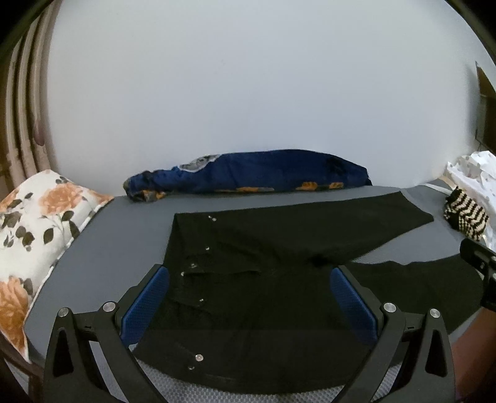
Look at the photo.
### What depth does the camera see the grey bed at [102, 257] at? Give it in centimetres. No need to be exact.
35 centimetres

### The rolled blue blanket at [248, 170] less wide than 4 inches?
no

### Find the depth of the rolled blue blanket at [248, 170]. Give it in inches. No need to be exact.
21 inches

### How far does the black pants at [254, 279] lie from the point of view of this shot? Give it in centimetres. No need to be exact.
30 centimetres

